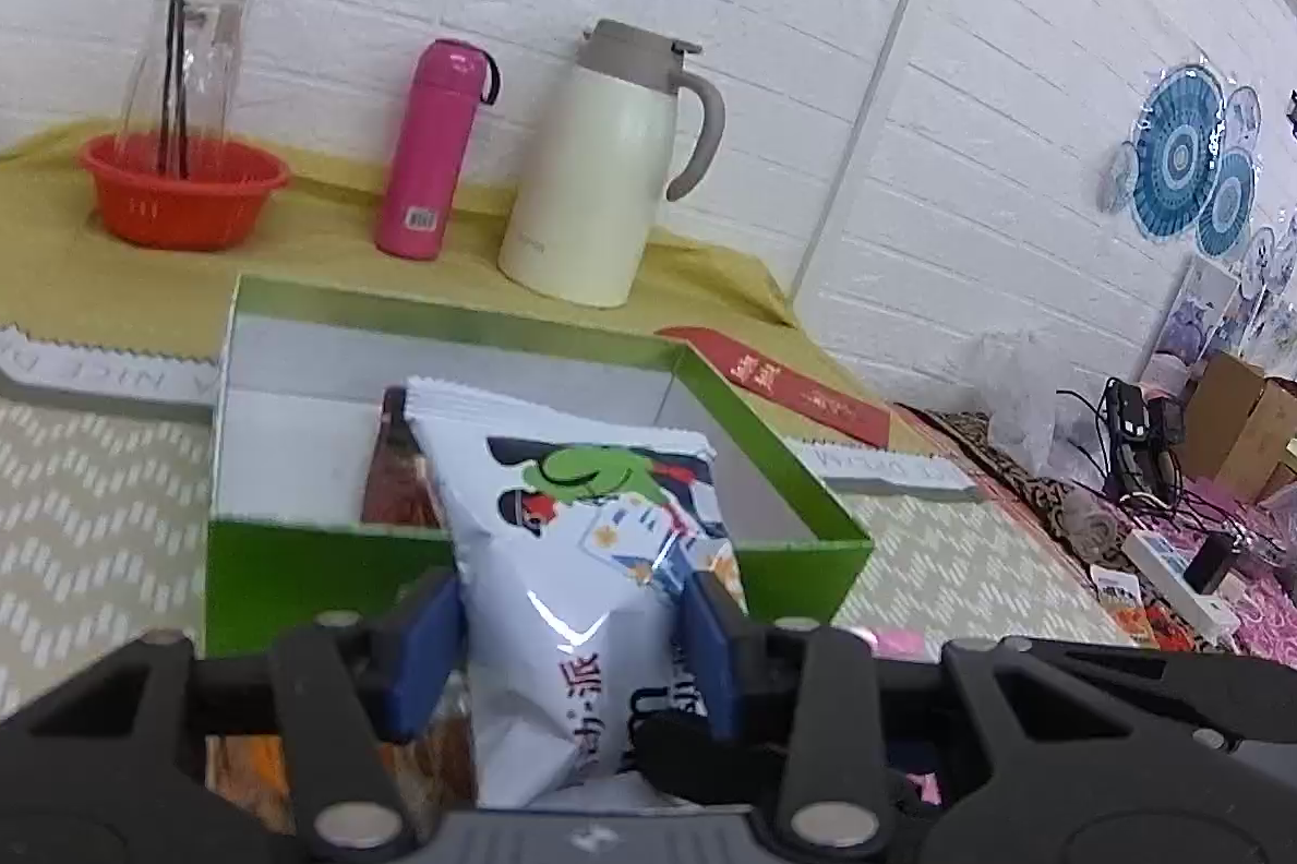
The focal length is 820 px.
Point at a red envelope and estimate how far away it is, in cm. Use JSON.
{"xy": [778, 381], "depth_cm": 72.1}
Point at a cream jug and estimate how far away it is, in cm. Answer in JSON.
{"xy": [603, 168], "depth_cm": 70.1}
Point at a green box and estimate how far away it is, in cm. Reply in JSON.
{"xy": [314, 583], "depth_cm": 25.2}
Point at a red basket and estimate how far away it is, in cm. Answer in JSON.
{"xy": [183, 195], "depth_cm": 53.2}
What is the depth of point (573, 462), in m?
0.170
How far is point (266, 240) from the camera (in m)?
0.641
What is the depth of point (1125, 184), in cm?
106.4
